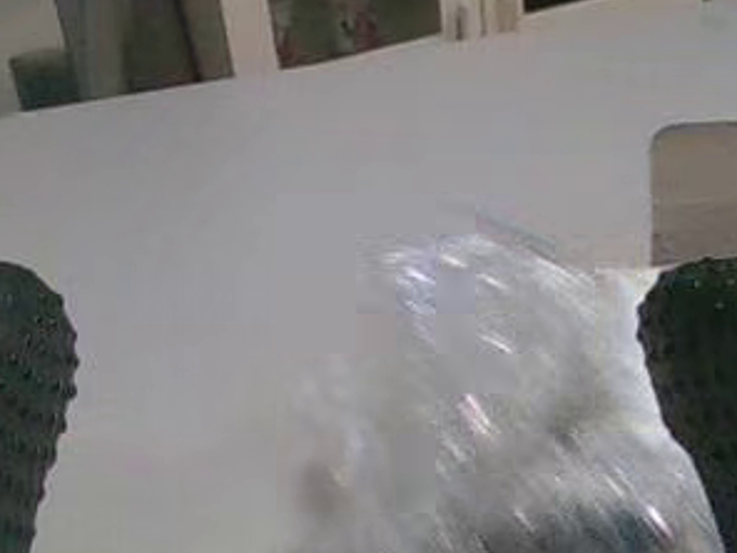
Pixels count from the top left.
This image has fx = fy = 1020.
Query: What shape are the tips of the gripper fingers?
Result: Rounded
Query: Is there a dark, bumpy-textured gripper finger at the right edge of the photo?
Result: Yes, a dark finger with a bumpy surface is at the right edge.
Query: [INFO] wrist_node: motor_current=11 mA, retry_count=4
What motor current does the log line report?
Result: 11 mA
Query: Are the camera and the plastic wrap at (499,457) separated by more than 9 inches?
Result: No.
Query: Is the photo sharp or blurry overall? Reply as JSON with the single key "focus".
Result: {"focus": "blurry"}
